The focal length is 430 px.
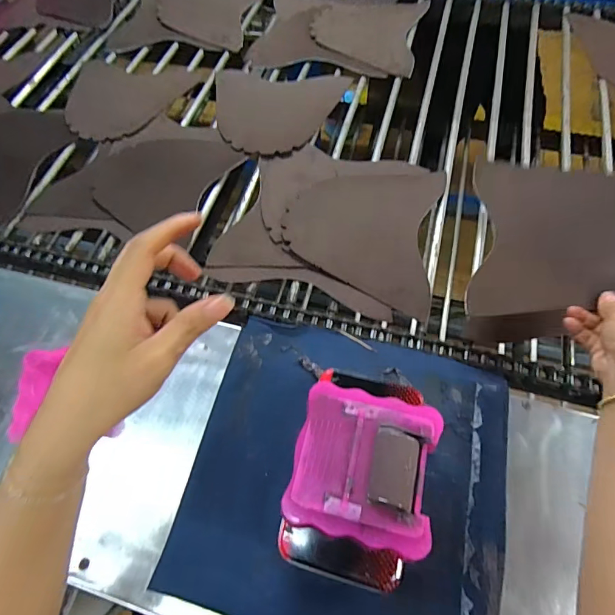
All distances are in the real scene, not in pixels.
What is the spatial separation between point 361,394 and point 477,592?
218 millimetres

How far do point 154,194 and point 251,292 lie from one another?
27.0 cm

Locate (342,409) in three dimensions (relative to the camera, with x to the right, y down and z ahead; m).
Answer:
(0.028, 0.082, 0.345)

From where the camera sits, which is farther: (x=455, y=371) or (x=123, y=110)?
(x=123, y=110)

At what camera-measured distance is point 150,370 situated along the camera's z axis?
240 millimetres

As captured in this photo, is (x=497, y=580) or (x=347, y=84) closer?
(x=497, y=580)

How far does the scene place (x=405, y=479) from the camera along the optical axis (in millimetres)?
324

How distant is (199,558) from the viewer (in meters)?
0.407

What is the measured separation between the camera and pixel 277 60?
0.810 metres

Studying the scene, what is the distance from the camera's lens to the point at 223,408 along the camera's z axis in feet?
1.566

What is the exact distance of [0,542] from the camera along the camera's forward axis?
24.3 centimetres

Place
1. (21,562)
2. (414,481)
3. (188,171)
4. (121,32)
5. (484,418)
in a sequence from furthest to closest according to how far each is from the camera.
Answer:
(121,32) > (188,171) > (484,418) > (414,481) > (21,562)

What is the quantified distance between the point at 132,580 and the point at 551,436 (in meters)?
0.441

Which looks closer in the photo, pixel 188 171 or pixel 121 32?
pixel 188 171

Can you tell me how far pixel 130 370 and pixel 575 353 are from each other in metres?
0.508

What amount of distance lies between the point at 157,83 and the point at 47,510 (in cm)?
79.9

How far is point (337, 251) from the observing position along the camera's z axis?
593mm

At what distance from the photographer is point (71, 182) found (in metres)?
0.657

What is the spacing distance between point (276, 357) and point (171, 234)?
272 millimetres

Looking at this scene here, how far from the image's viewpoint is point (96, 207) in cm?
64.7

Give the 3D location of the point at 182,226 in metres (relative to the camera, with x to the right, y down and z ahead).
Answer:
(-0.077, -0.049, 0.258)

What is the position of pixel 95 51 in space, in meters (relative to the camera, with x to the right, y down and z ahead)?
(-0.432, -0.521, 0.845)

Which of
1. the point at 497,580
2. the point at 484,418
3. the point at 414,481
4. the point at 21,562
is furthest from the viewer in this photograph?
the point at 484,418
